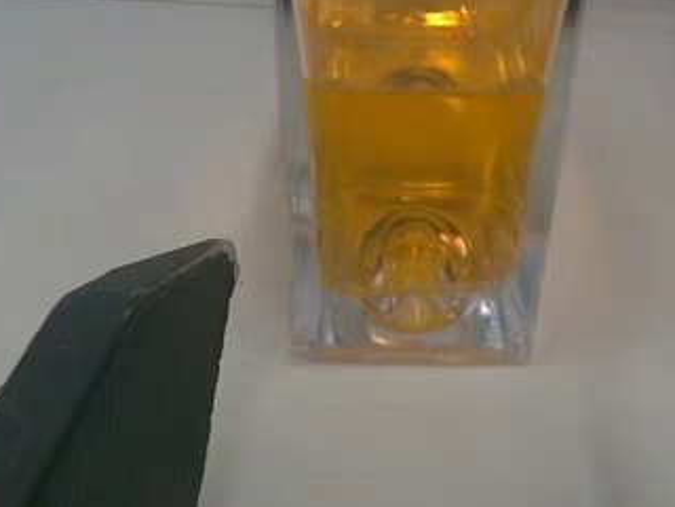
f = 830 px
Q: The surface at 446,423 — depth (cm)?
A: 16
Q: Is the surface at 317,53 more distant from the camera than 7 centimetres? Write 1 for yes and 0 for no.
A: 1
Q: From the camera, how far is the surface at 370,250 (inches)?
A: 7
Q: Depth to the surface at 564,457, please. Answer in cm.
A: 16
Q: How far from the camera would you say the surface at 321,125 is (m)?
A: 0.16
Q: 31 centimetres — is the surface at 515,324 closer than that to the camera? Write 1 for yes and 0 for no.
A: 1
